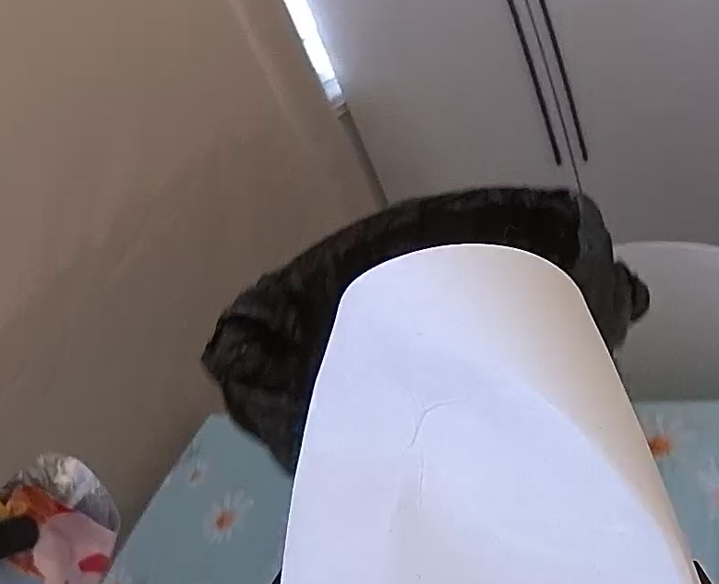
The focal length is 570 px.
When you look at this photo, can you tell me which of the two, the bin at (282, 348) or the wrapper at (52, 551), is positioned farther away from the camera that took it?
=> the bin
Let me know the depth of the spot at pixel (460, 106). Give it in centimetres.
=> 126.5 centimetres
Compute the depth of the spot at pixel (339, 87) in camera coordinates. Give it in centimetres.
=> 136.6 centimetres
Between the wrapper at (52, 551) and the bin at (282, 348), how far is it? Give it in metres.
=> 0.197 metres
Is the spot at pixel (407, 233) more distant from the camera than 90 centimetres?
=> no
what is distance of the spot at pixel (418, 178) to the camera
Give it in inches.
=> 55.7 inches
